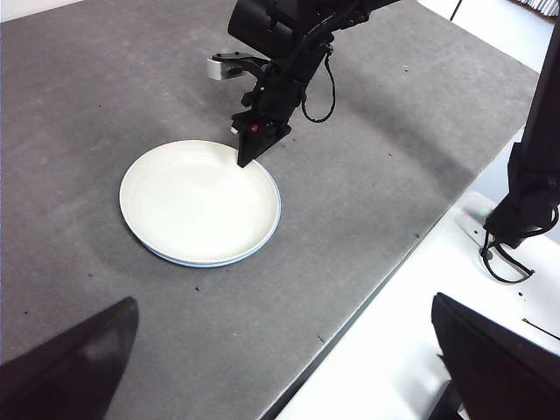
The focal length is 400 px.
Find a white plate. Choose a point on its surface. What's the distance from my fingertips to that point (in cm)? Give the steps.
Where the fingertips would meet: pixel (289, 305), depth: about 12.3 cm
White plate: pixel (201, 210), depth: about 53.1 cm
Forward = object depth - fingertip depth = 53.1 - 12.3 = 40.8 cm
Right of the fingertips: about -11.5 cm
Down from the fingertips: about -3.0 cm
Distance = sqrt(forward^2 + right^2 + down^2) = sqrt(40.8^2 + (-11.5)^2 + (-3.0)^2) = 42.5 cm
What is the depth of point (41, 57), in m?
0.674
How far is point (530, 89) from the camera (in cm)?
86.8
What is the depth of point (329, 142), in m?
0.667
